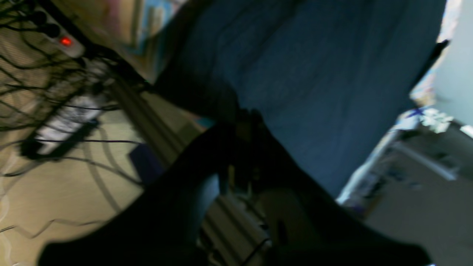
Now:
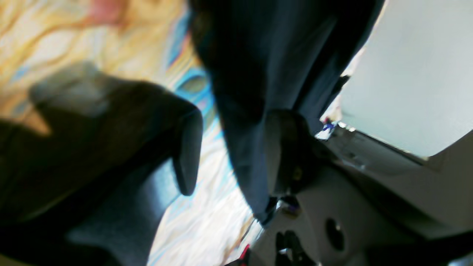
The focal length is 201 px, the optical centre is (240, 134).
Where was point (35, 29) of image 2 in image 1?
out of view
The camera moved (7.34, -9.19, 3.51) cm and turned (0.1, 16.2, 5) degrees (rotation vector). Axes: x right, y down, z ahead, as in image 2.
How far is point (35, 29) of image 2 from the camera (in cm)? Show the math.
Same point in image 1: out of view, so can't triangulate
Depth by eye: about 4.5 cm
